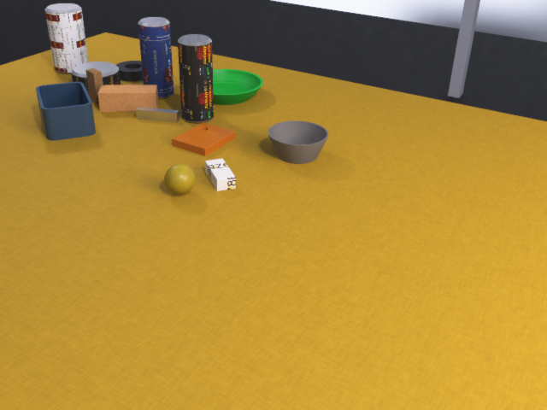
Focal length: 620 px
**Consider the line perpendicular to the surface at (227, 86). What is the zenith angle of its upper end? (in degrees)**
1 degree.

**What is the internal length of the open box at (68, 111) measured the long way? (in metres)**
0.10 metres.

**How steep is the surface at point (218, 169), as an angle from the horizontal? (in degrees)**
0 degrees.

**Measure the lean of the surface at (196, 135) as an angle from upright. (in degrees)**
90 degrees.

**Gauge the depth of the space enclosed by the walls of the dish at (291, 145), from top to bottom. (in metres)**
0.03 metres.

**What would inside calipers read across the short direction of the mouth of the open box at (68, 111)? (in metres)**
0.07 metres.

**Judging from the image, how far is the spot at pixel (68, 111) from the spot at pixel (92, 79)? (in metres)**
0.15 metres.

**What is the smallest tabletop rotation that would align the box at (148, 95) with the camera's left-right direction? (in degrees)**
5 degrees.

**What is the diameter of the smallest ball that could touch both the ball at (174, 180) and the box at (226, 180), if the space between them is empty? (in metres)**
0.03 metres.

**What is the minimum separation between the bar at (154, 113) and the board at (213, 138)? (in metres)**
0.05 metres.

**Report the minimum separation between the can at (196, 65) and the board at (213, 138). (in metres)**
0.02 metres.

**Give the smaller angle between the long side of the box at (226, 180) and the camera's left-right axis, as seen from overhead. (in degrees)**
69 degrees.

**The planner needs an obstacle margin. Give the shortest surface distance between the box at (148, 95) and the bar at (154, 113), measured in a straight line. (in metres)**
0.02 metres.

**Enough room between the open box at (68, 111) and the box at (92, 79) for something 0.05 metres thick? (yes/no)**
No.

